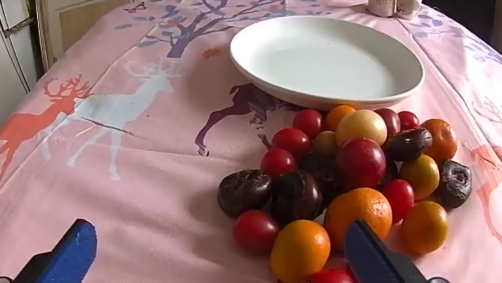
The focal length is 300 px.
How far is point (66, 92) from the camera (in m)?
0.39
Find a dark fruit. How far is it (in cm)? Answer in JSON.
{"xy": [243, 190], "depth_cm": 20.8}
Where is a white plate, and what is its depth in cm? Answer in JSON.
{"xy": [309, 62], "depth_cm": 39.1}
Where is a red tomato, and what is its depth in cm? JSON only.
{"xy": [254, 230], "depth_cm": 18.4}
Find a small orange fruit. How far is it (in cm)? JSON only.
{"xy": [366, 204], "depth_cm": 16.6}
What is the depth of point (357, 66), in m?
0.38
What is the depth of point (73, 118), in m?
0.34
